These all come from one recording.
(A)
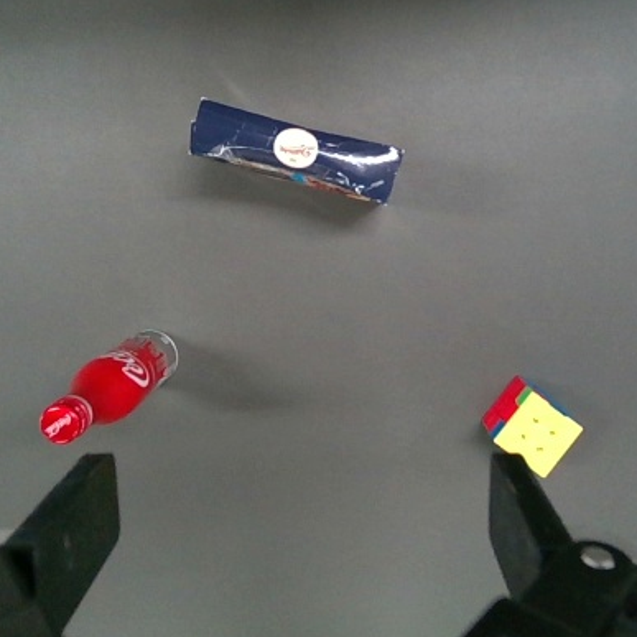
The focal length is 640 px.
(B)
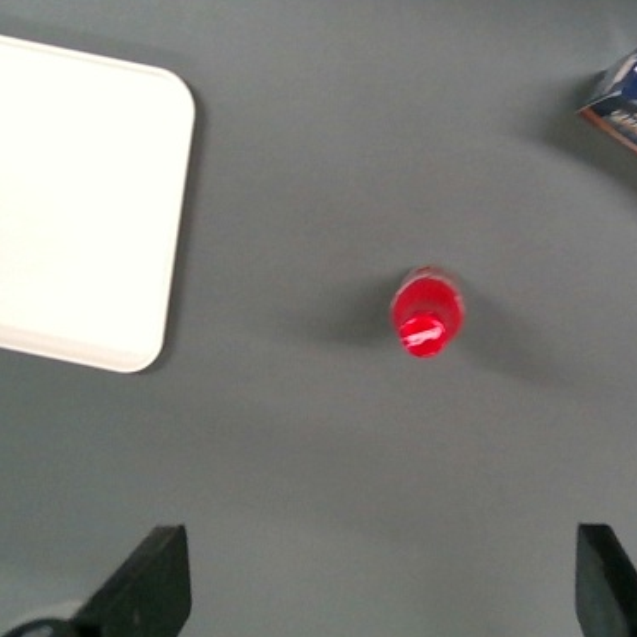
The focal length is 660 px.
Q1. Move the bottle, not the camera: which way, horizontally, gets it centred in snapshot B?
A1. left

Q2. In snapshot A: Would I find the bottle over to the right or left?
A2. left

